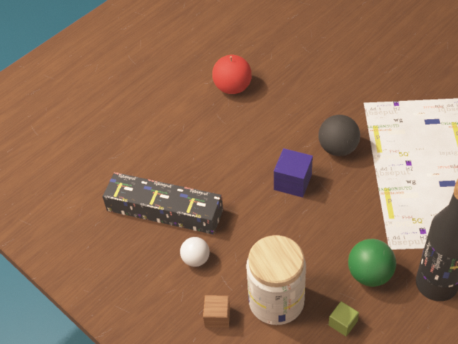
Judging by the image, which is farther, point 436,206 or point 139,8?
point 139,8

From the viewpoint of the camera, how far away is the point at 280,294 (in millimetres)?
970

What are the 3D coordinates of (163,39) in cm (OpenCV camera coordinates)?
(-12.4, -25.1, 142.1)

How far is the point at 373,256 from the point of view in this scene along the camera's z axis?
102.6cm

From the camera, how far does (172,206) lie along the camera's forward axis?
44.42 inches

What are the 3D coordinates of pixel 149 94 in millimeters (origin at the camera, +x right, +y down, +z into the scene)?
(-142, -138, 1332)

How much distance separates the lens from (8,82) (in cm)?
137.1

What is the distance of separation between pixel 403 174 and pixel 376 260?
0.715ft

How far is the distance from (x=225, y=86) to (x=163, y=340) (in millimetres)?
461

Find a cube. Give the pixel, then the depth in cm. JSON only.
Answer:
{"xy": [343, 318], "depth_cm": 101.1}

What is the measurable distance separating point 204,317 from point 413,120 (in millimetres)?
508

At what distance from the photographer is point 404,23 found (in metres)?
1.412

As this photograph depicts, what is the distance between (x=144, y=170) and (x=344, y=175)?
1.064 feet

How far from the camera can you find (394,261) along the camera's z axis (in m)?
1.040

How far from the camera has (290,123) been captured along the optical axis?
4.172 ft

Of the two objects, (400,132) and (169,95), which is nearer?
(400,132)

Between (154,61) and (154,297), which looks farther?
(154,61)

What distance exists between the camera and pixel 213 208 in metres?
1.122
